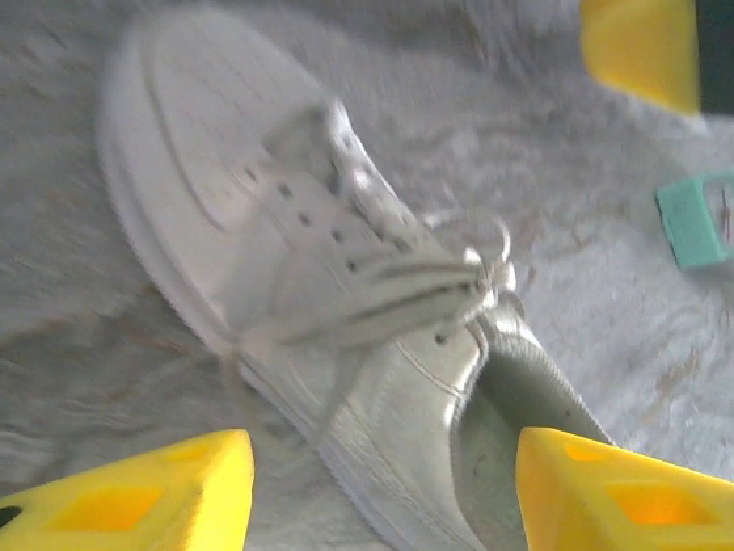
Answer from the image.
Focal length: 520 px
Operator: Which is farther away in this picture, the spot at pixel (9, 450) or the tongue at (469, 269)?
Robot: the spot at pixel (9, 450)
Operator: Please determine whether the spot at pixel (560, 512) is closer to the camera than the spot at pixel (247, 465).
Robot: yes
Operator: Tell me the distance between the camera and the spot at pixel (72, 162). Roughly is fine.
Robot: 223 millimetres
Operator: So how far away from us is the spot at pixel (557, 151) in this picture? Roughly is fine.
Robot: 339 millimetres
